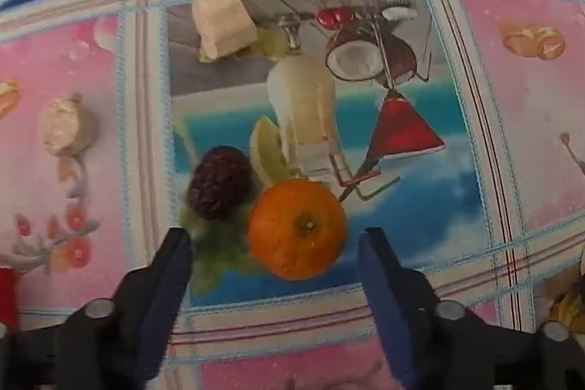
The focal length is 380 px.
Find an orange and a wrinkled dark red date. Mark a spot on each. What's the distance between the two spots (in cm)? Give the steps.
Orange: pixel (297, 229), depth ≈ 11.0 cm
Wrinkled dark red date: pixel (219, 180), depth ≈ 12.7 cm
Offset across the image ≈ 2.8 cm
Depth offset = 12.7 - 11.0 = 1.7 cm
Straight-line distance = √(offset across the image² + depth offset²) = √(2.8² + 1.7²) = 3.3 cm
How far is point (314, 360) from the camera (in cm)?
12.3
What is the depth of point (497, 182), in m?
0.144
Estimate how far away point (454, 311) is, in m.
0.074
